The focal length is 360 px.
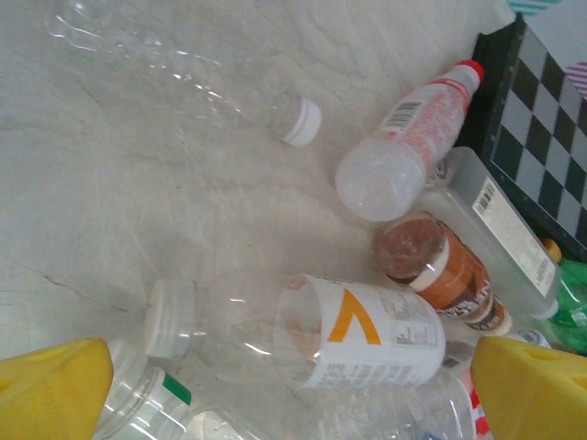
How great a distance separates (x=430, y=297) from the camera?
260 mm

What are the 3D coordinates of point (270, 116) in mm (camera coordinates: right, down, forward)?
(-13, -74, 256)

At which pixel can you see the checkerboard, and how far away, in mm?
[541,119], 359 mm

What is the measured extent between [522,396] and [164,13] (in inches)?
10.21

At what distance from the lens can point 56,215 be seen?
19.2 cm

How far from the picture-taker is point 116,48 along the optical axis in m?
0.21

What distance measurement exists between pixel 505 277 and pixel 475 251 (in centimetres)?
4.2

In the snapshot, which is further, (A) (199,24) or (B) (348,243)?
(B) (348,243)

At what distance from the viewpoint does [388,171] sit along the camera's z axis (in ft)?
0.75

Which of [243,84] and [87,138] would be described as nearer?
[87,138]

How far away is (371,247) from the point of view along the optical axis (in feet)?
0.97

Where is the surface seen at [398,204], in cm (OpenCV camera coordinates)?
(7.2, -1.1, 23.4)

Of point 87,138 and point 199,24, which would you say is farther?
point 199,24

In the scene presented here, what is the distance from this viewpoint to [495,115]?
0.32m

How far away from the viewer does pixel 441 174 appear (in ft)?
0.91

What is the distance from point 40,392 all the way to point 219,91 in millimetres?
210

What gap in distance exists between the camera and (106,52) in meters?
0.21

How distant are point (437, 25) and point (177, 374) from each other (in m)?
0.38
